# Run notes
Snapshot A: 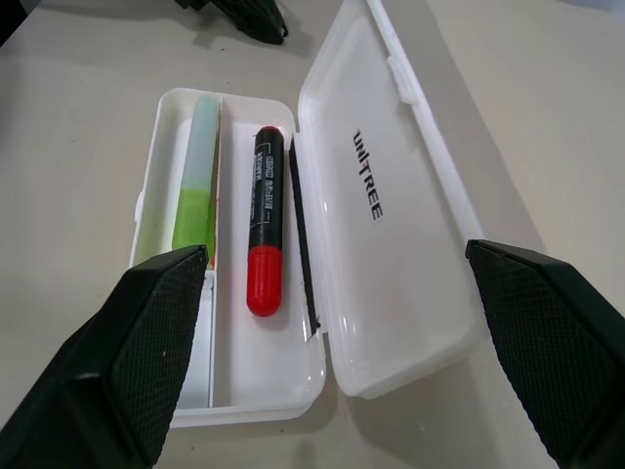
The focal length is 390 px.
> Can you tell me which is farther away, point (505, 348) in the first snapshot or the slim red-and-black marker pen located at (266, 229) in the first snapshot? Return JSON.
{"answer": "slim red-and-black marker pen located at (266, 229) in the first snapshot"}
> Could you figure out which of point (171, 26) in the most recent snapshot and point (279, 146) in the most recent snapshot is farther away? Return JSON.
{"answer": "point (171, 26) in the most recent snapshot"}
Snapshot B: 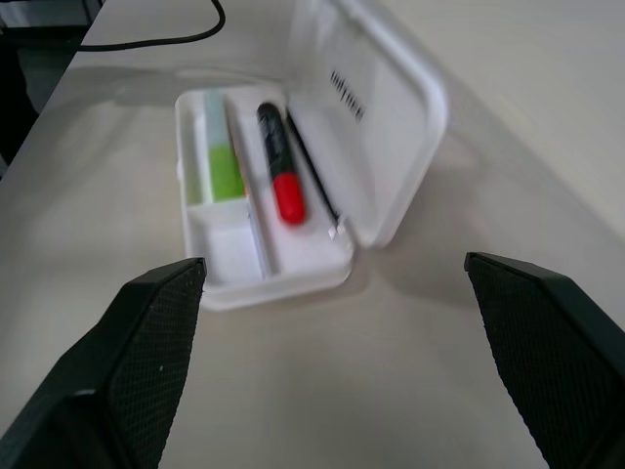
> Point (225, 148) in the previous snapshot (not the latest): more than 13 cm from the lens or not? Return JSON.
{"answer": true}
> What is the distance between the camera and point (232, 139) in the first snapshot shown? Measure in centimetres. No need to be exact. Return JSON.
{"answer_cm": 26}
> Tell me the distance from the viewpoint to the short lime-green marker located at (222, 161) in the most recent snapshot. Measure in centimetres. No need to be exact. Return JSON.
{"answer_cm": 25}
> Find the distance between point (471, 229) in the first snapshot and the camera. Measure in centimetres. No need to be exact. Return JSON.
{"answer_cm": 11}
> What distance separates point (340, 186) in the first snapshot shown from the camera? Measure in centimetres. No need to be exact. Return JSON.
{"answer_cm": 20}
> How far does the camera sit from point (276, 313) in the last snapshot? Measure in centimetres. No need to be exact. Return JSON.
{"answer_cm": 20}
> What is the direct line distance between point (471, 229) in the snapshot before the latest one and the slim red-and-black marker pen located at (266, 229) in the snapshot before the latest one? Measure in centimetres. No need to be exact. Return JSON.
{"answer_cm": 11}
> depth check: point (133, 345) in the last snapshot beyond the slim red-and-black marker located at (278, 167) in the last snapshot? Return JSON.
{"answer": false}
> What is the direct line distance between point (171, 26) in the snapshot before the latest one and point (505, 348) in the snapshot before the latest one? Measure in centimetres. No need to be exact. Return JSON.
{"answer_cm": 35}
